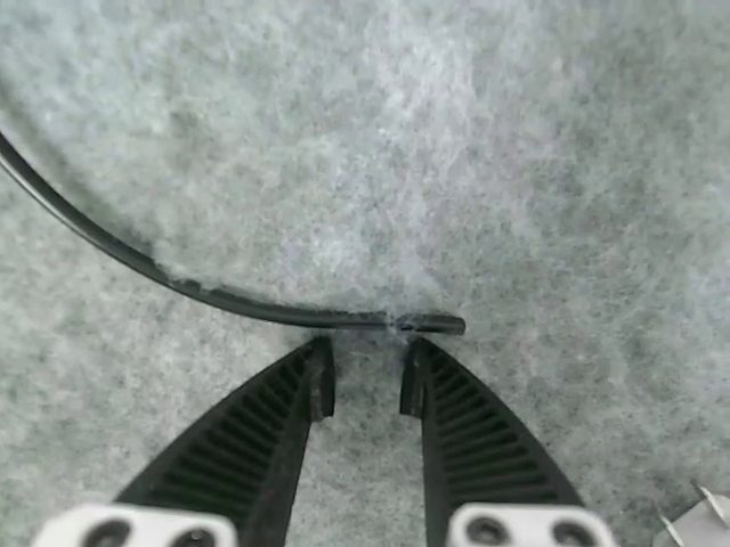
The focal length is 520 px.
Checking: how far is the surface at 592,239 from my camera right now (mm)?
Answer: 122
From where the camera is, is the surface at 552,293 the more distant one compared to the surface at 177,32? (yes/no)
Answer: yes
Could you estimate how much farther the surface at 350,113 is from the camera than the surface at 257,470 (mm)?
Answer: 33
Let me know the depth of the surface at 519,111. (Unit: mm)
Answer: 112
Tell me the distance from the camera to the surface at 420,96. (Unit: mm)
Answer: 117
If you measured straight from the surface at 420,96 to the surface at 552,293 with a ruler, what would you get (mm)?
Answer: 59
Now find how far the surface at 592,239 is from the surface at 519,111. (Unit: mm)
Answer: 35
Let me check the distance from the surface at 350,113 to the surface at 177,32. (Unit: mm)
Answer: 40
